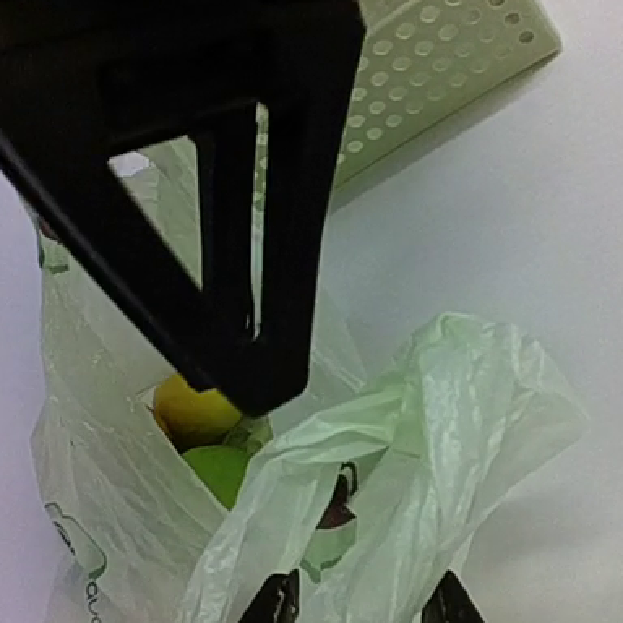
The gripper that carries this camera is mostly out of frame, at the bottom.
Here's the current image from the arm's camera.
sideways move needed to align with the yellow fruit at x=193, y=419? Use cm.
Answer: Left by 9.7 centimetres
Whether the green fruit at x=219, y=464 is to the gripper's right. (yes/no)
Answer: No
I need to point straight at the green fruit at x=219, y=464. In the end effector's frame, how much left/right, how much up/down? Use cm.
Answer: Left by 7.5 centimetres; down by 10.6 centimetres
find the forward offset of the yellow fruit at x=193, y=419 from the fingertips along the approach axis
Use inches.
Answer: 7.5 inches
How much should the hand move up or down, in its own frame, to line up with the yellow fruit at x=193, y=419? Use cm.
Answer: Down by 10.0 centimetres
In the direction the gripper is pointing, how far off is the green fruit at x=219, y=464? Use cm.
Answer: 15.8 centimetres
